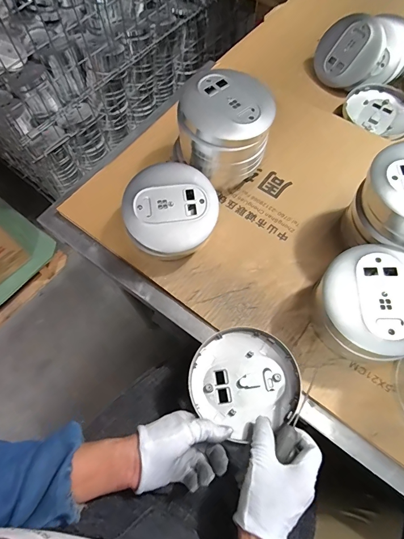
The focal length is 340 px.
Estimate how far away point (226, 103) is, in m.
0.46
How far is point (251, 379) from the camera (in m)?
0.42
